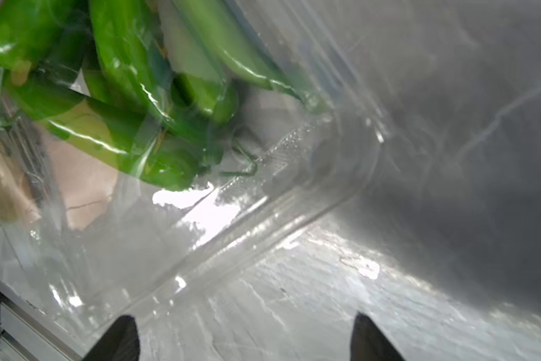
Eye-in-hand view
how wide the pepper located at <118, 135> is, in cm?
2.2 cm

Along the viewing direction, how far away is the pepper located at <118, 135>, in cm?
15.4 cm

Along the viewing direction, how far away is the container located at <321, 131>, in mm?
148 mm

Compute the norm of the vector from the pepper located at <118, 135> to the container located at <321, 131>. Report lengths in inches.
3.4 in

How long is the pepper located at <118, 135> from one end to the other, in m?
0.095 m

